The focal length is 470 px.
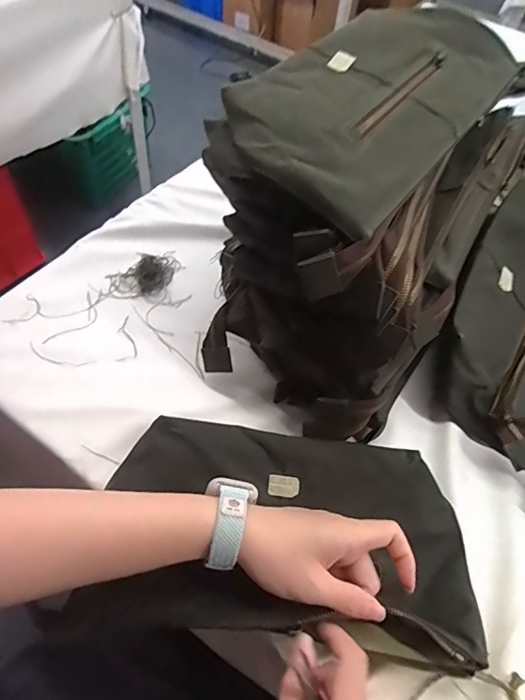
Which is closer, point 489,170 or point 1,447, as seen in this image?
point 489,170

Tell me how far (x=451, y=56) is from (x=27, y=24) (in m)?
0.969

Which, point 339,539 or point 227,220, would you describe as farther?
point 227,220

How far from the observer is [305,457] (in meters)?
0.430

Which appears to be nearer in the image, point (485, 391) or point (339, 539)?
point (339, 539)

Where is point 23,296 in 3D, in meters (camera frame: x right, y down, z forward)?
(-0.282, -0.062, 0.554)

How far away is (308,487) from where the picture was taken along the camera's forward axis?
1.390 feet

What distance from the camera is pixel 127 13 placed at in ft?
3.893

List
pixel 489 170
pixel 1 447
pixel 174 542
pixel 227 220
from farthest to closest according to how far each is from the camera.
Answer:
pixel 1 447 → pixel 489 170 → pixel 227 220 → pixel 174 542

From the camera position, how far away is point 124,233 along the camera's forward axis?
2.013ft

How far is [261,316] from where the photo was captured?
45.8cm

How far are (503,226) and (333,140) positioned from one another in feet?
0.874

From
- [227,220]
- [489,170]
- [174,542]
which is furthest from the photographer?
[489,170]

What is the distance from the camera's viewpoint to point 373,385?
16.43 inches

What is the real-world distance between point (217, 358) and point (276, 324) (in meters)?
0.083

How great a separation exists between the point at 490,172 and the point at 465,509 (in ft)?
1.146

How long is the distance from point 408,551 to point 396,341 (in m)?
0.165

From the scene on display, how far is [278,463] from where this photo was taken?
0.429 metres

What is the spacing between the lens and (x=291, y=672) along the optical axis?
0.309 metres

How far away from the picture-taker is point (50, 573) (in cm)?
32.3

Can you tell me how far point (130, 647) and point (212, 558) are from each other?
0.867 feet

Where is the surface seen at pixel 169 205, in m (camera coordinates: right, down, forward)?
(-0.130, -0.201, 0.665)

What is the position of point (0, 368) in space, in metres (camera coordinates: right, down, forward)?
(-0.277, 0.019, 0.493)
